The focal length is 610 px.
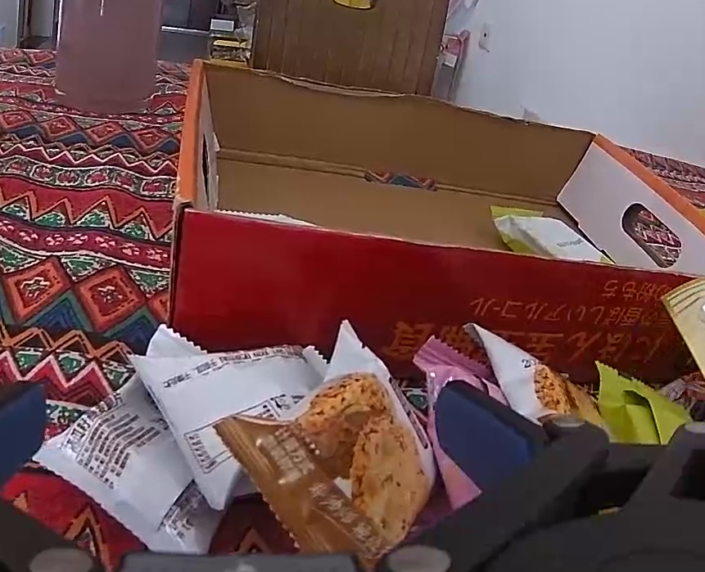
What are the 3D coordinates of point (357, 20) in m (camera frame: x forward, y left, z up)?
(1.150, -0.023, 0.528)

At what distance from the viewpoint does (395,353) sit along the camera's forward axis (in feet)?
0.828

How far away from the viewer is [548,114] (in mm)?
1561

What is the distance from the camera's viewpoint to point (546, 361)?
0.901 feet

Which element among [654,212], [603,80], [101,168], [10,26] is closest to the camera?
[101,168]

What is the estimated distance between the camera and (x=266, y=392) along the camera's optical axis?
0.187 metres

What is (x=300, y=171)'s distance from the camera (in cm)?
43.1

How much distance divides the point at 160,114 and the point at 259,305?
319 mm

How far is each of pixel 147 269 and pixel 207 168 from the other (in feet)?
0.244

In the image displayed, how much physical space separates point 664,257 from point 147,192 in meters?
0.343

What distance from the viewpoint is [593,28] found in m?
1.356

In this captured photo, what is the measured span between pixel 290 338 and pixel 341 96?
23.5 cm

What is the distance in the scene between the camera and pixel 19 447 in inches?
4.35

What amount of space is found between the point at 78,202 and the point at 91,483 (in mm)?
211

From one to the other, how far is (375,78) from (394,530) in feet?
3.825

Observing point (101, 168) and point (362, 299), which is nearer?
point (362, 299)

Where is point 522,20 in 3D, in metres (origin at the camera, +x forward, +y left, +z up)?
(1.680, -0.542, 0.781)

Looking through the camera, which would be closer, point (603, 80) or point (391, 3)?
point (391, 3)

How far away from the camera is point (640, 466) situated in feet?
0.294

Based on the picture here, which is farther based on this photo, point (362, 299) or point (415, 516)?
point (362, 299)

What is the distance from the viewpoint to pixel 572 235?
0.393 meters

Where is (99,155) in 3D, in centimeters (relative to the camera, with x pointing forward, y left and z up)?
(38.1, 16.9, 8.7)

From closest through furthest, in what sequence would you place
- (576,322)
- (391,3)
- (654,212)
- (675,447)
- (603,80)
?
1. (675,447)
2. (576,322)
3. (654,212)
4. (391,3)
5. (603,80)
